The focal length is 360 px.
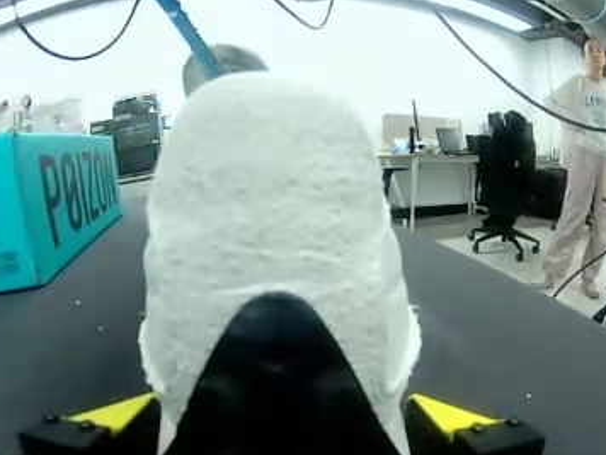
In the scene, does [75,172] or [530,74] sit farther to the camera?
[530,74]

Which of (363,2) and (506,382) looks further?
(363,2)

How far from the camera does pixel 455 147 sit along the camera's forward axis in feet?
10.531

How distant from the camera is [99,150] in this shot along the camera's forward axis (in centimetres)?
53.1

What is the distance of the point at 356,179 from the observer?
7.2 centimetres

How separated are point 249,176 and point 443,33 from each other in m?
4.169

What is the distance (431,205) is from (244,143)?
383.9cm

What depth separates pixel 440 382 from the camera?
147 mm

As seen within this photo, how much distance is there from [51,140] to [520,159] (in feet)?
8.462

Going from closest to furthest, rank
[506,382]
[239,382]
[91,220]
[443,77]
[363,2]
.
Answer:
1. [239,382]
2. [506,382]
3. [91,220]
4. [363,2]
5. [443,77]

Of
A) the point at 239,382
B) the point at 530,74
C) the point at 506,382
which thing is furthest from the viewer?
the point at 530,74

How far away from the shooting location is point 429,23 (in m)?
3.230

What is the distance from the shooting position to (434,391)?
14.1 centimetres

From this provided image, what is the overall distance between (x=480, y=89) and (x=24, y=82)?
4675mm

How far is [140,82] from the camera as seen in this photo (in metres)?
2.679

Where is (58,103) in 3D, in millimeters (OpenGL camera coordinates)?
(-1899, 1069, -2259)

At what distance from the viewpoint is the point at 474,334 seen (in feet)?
0.607

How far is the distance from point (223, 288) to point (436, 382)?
5.00 inches

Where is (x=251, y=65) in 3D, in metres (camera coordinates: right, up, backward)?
(-0.026, 0.086, -0.174)

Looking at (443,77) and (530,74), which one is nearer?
(443,77)

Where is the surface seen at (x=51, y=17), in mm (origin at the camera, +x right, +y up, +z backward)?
(-2217, 2052, -2281)

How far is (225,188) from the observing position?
0.220 feet

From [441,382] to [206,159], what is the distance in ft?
0.469
